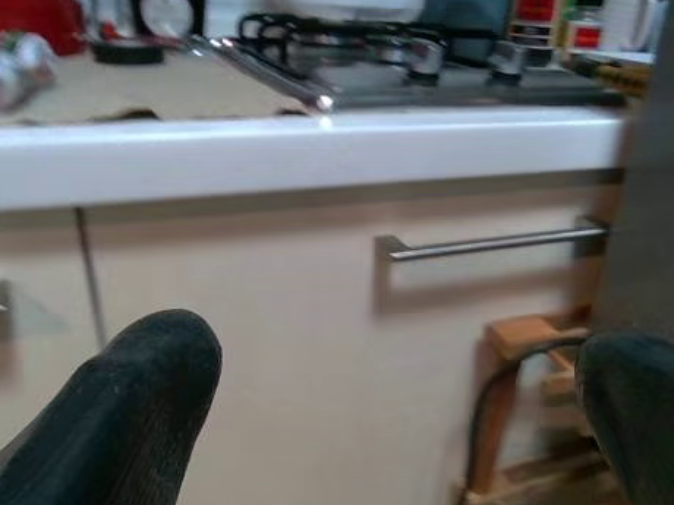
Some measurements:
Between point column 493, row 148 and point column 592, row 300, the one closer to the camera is point column 493, row 148.
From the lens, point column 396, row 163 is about 0.407 m away.
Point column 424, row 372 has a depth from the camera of 0.492 m.
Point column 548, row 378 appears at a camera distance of 0.523 m.
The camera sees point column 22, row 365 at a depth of 0.385 m.
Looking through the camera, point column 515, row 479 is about 0.562 m away.
